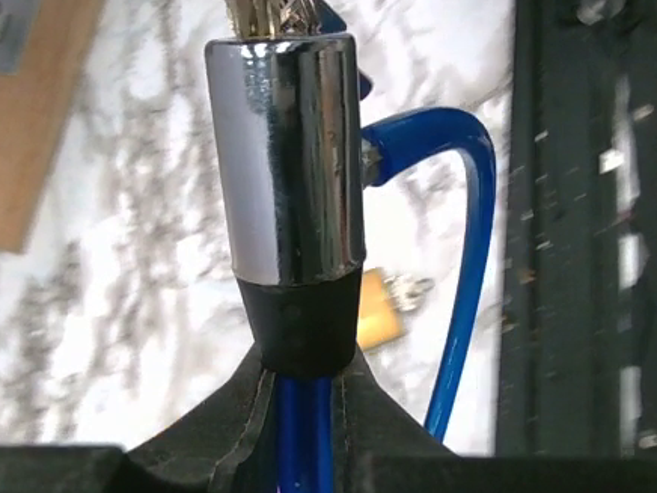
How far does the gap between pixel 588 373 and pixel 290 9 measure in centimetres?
39.6

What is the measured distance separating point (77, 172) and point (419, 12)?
345 mm

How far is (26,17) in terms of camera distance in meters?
0.603

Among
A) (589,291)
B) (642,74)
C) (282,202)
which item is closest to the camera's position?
(282,202)

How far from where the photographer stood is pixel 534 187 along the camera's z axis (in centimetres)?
45.9

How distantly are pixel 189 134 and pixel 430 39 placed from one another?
228mm

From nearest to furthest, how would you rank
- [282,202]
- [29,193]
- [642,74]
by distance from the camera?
[282,202] < [642,74] < [29,193]

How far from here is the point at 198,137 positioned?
53.9 centimetres

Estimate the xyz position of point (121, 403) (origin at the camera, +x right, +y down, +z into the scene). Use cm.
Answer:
(-17.5, 13.3, 49.4)

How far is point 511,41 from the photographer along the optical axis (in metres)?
0.493

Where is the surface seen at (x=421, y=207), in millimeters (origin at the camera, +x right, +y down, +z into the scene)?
(74, -31, 475)

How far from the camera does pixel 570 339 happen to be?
16.73 inches

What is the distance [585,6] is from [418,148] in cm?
43.1

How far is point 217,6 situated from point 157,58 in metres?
0.075

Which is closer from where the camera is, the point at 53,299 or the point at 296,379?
the point at 296,379

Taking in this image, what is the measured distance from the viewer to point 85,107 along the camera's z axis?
0.577 meters

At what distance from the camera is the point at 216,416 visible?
9.0 centimetres

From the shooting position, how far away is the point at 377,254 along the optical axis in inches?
18.68

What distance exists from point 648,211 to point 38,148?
534 mm

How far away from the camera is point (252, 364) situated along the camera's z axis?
0.117m

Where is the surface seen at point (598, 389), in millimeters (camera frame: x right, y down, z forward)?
(193, 102, 411)

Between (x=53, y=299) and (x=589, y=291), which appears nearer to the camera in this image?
(x=589, y=291)
